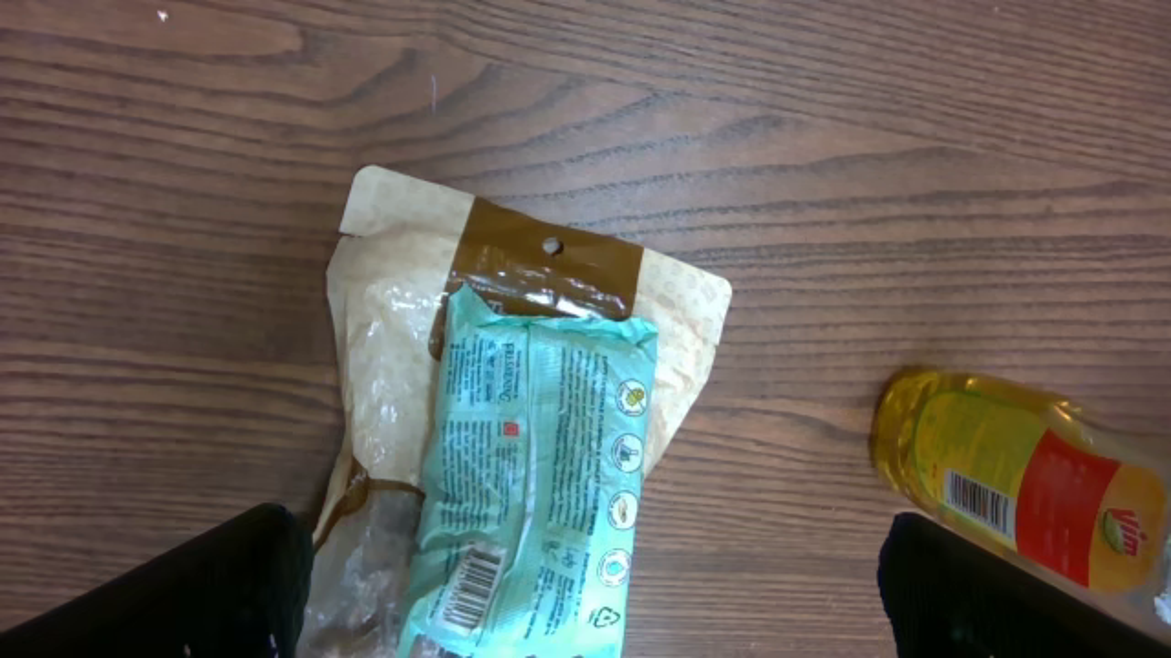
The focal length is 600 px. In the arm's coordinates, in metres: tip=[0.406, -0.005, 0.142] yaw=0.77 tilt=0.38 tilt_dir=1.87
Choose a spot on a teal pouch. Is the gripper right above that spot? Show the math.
Teal pouch: pixel (546, 377)
Where the gripper would land: (528, 392)
Offset right in the image ≈ 0.006 m
Offset up in the image ≈ 0.005 m
Image right, in the arm's axes = (cos(yaw), sin(yaw)) = (cos(0.77), sin(0.77)) = (0.718, 0.696)
Image up, in the arm's axes = (-sin(yaw), cos(yaw)) = (-0.696, 0.718)
Move = offset right × image right + offset up × image up = 0.006 × (0.718, 0.696) + 0.005 × (-0.696, 0.718) = (0.001, 0.008) m
Target = tip + move = (0.406, -0.005) + (0.001, 0.008) = (0.407, 0.003) m
Length of the move = √(0.001² + 0.008²) = 0.008 m
Lined up (within 0.02 m)? 0.008 < 0.02, so yes
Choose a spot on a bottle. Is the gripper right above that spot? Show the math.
Bottle: pixel (1034, 481)
Where the gripper would land: (528, 392)
Offset right in the image ≈ 0.169 m
Offset up in the image ≈ -0.029 m
Image right, in the arm's axes = (cos(yaw), sin(yaw)) = (cos(0.77), sin(0.77)) = (0.718, 0.696)
Image up, in the arm's axes = (-sin(yaw), cos(yaw)) = (-0.696, 0.718)
Move = offset right × image right + offset up × image up = 0.169 × (0.718, 0.696) + (-0.029) × (-0.696, 0.718) = (0.142, 0.097) m
Target = tip + move = (0.406, -0.005) + (0.142, 0.097) = (0.548, 0.092) m
Length of the move = √(0.142² + 0.097²) = 0.172 m
Lined up (within 0.02 m)? 0.172 ≥ 0.02, so no
